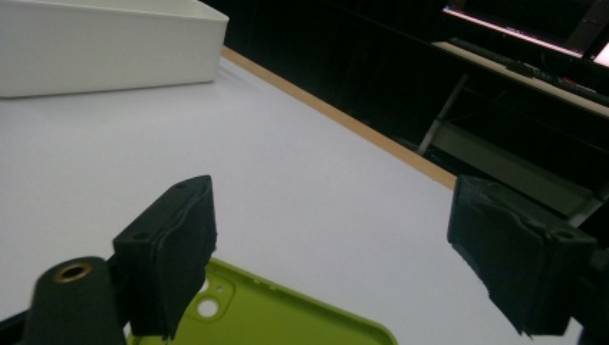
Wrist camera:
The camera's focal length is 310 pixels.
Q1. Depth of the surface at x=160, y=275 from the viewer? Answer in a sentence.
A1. The distance between the lens and the surface at x=160, y=275 is 2.5 inches.

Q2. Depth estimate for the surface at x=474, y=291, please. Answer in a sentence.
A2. The surface at x=474, y=291 is at a depth of 10.9 inches.

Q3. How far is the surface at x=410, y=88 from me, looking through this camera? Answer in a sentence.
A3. In this image, the depth of the surface at x=410, y=88 is roughly 72.4 inches.

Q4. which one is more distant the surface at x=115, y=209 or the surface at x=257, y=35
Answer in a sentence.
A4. Of the two, the surface at x=115, y=209 and the surface at x=257, y=35, the farther is the surface at x=257, y=35.

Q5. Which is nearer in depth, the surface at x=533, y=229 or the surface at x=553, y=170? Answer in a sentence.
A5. Weighing the surface at x=533, y=229 against the surface at x=553, y=170 for camera distance, the nearer is the surface at x=533, y=229.

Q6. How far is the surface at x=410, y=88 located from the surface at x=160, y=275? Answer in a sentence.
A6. Between the surface at x=410, y=88 and the surface at x=160, y=275, the distance is 77.2 inches.

